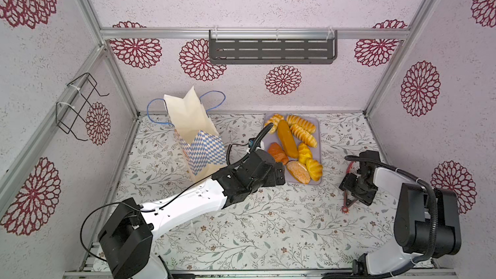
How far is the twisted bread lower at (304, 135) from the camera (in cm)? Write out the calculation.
True size ≈ 14.8 cm
Edge pixels: (291, 124), (317, 146)
Size in pixels = √((317 − 291)² + (146 − 124)²) = 34 px
Focal length ≈ 250 px
Distance from the camera = focal length × true size / size in pixels = 250 × 14.8 / 34 = 108.8 cm
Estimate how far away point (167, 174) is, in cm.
101.9
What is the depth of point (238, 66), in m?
1.09
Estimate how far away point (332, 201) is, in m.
0.94
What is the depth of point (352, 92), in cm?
121.0
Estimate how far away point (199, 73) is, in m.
1.11
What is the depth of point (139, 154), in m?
1.08
